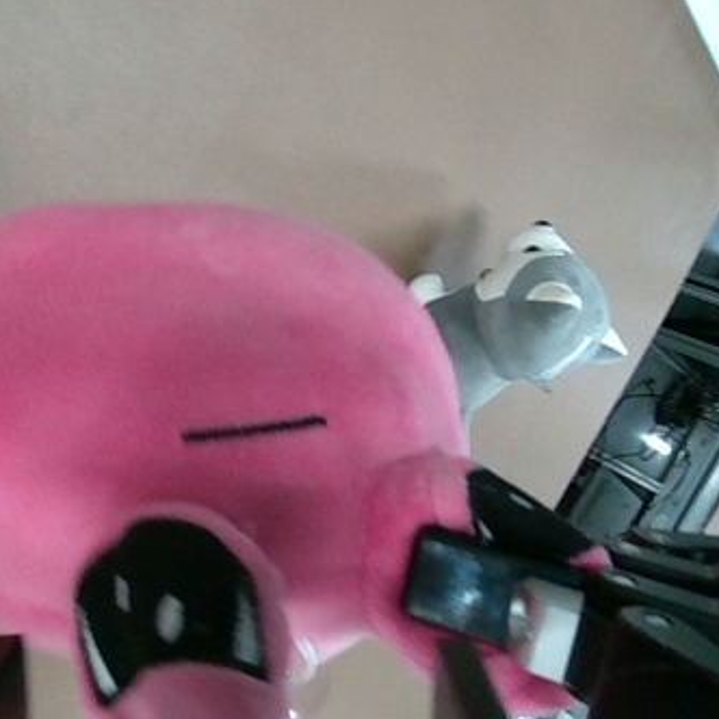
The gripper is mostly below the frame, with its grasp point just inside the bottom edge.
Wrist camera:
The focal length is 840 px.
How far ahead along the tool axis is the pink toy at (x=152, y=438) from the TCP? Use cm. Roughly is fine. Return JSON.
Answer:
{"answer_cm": 7}
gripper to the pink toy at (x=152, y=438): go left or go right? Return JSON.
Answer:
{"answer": "left"}
